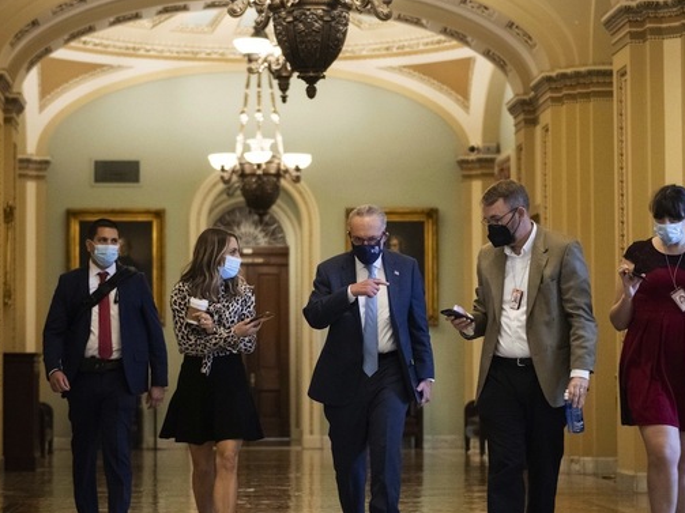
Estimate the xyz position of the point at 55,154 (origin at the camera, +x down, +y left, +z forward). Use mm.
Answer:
(-1347, 3790, 20902)

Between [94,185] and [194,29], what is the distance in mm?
2453

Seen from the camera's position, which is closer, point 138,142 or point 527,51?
point 527,51

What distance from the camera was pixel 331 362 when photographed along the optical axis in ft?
22.0

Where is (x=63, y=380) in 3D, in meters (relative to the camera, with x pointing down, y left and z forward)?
(0.58, 1.30, 7.37)

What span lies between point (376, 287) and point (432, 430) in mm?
14600

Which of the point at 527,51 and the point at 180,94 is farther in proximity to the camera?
the point at 180,94

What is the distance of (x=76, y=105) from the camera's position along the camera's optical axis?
68.6 ft

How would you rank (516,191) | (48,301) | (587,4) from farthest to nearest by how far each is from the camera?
(48,301) > (587,4) > (516,191)

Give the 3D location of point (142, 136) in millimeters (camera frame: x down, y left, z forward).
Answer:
(-1596, 2666, 21090)

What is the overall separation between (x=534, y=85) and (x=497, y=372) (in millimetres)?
9531

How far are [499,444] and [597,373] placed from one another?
26.5 feet

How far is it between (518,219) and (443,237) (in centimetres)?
1503

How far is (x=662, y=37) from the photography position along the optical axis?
38.0 ft

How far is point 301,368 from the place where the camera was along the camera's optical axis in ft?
69.9

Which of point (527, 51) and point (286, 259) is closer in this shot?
point (527, 51)

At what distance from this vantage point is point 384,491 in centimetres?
656

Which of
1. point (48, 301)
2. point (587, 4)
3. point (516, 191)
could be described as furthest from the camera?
point (48, 301)

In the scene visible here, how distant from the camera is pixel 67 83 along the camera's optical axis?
20804 mm

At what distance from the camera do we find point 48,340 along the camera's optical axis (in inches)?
297

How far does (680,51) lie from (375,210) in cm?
548

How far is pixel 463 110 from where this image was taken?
2115 centimetres

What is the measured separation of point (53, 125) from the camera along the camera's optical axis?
68.3ft
